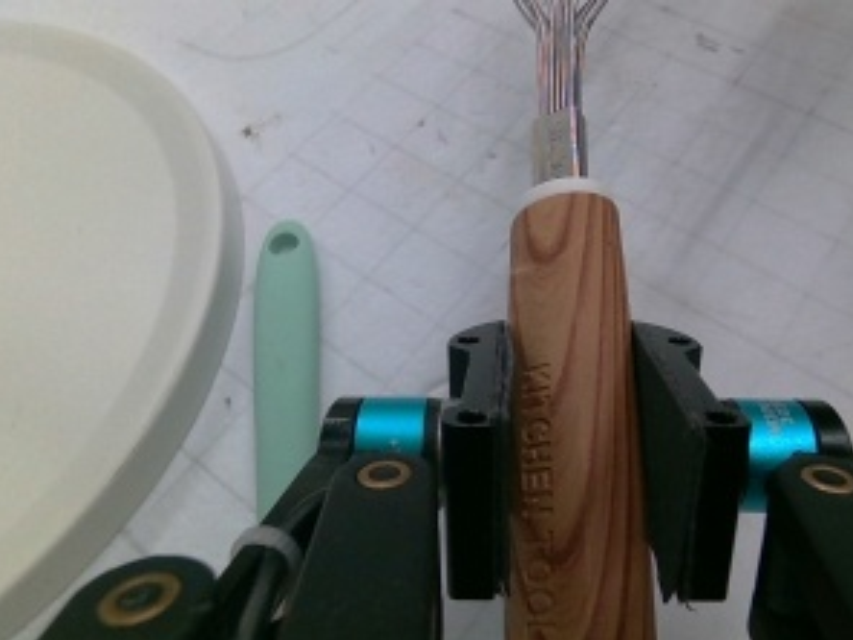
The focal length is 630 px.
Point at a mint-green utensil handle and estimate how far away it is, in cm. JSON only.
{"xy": [283, 298], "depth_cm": 15.5}
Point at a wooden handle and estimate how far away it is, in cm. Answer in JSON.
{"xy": [580, 624], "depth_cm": 7.2}
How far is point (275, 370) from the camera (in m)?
0.146
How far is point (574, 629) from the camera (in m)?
0.071
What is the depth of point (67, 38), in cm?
19.5
